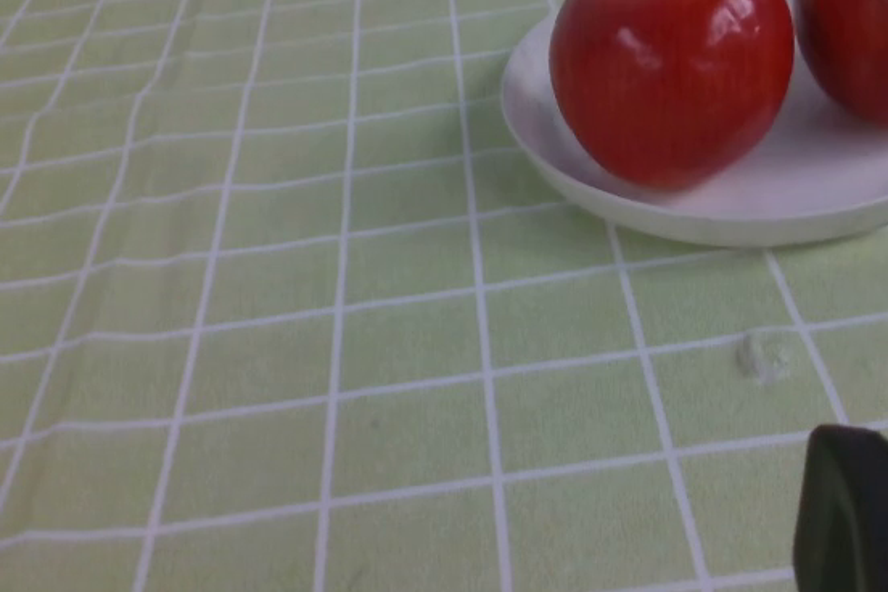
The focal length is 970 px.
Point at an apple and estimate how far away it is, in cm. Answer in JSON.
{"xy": [670, 55], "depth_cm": 29.8}
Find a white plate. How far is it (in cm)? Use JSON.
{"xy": [827, 176], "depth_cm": 34.7}
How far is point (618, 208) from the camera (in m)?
0.33
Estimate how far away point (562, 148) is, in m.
0.37
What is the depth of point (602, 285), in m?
0.32
